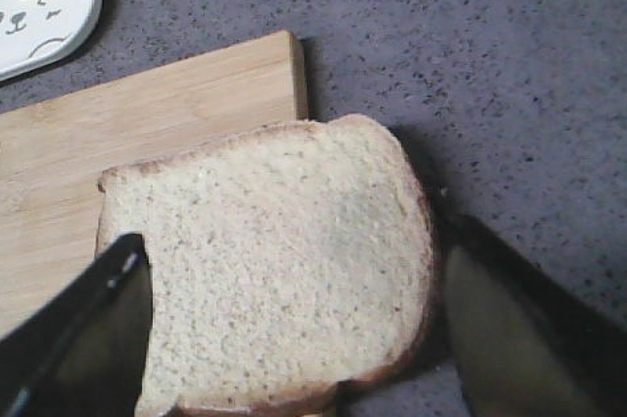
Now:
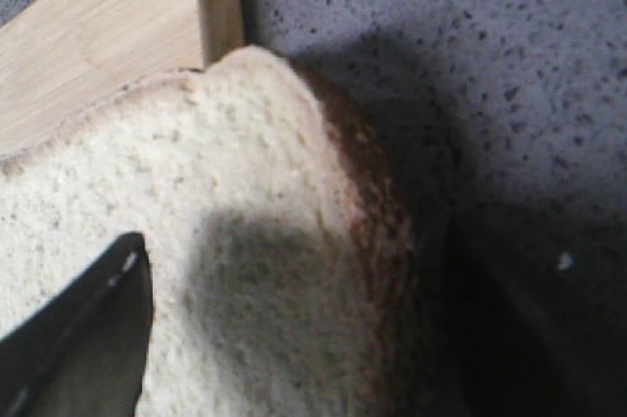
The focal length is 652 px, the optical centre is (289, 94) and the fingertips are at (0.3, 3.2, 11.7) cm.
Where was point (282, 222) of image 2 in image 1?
[374, 198]
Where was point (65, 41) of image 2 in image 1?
[172, 101]
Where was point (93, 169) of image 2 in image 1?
[232, 170]
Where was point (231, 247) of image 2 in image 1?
[341, 210]
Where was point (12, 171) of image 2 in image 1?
[149, 171]
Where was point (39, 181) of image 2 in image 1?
[179, 176]
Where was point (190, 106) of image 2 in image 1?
[312, 140]
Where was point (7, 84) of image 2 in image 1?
[106, 122]
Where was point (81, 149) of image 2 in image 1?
[222, 158]
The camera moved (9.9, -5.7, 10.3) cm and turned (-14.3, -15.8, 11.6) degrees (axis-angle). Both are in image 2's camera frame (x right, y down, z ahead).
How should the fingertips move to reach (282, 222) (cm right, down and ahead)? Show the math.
Same point in image 1: (374, 198)
Lens distortion: small
Corrected for the turn = (374, 198) rotated by (14.3, 15.8, -11.6) degrees = (572, -4)
Shift in x = 572 - 282 = 290 px
Pixels from centre = 572 - 289 = 283 px
Depth = (focal length · move right - pixels from centre · move ahead) / shift = (652 · 9.9 - 283 · 10.3) / 290 = (6454.8 - 2914.9) / 290 = 3539.9 / 290 = 12.2 cm
Right of the camera = (x - centre x) · depth / focal length = (282 - 289) · 12.2 / 652 = -0.1 cm
Down from the camera = (y - centre y) · depth / focal length = (222 - 94) · 12.2 / 652 = 2.4 cm
Offset = (right, down, depth) - fingertips = (-0.1, 2.4, 12.2) - (0.3, 3.2, 11.7) = (-0.4, -0.8, 0.5) cm
Would closing now pinch that exact spot? maybe
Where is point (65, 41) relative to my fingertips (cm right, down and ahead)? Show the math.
Same point in image 1: (172, 101)
Lens distortion: small
Corrected for the turn = (172, 101) rotated by (14.3, 15.8, -11.6) degrees = (339, -58)
Shift in x = 339 - 65 = 274 px
Pixels from centre = 339 - 289 = 50 px
Depth = (focal length · move right - pixels from centre · move ahead) / shift = (652 · 9.9 - 50 · 10.3) / 274 = (6454.8 - 515) / 274 = 5939.8 / 274 = 21.7 cm
Right of the camera = (x - centre x) · depth / focal length = (65 - 289) · 21.7 / 652 = -7.5 cm
Down from the camera = (y - centre y) · depth / focal length = (41 - 94) · 21.7 / 652 = -1.8 cm
Offset = (right, down, depth) - fingertips = (-7.5, -1.8, 21.7) - (0.3, 3.2, 11.7) = (-7.8, -5.0, 10.0) cm
Would closing now pinch that exact spot? no
